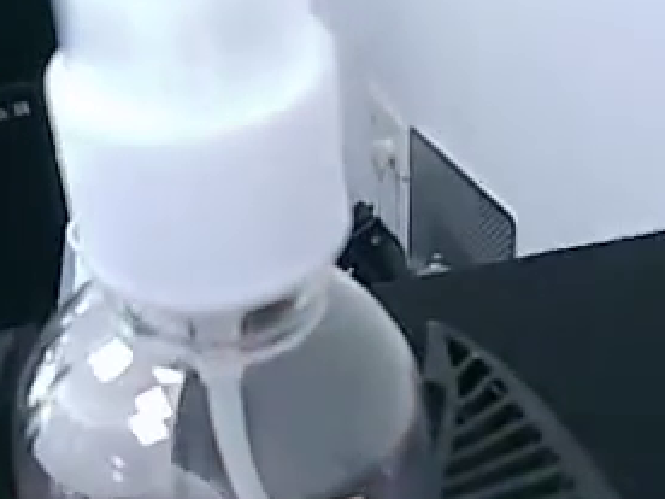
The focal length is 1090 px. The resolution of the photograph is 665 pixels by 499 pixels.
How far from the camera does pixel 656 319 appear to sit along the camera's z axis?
38.7 cm

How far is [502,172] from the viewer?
1212 mm

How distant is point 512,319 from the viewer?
39.1cm

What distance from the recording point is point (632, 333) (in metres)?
0.381
